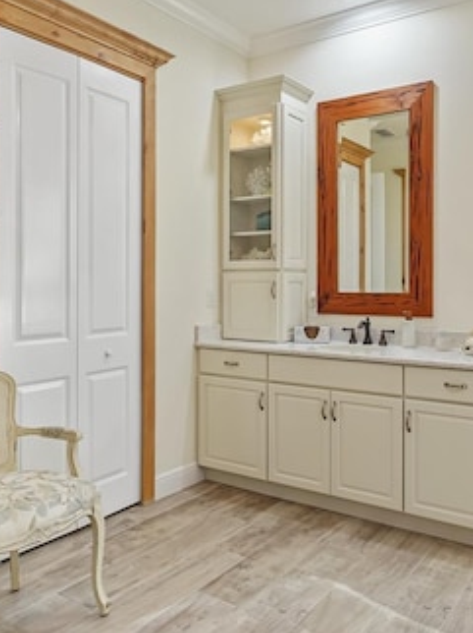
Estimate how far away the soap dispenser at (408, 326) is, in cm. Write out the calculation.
Opposite edges: (409, 309), (409, 347)
Actual size ~ 22.9 cm
Size in the image = 347 - 309 = 38 px
Focal length ~ 580 px
Distance = focal length * actual size / size in the image = 580 * 22.9 / 38 = 349.5 cm
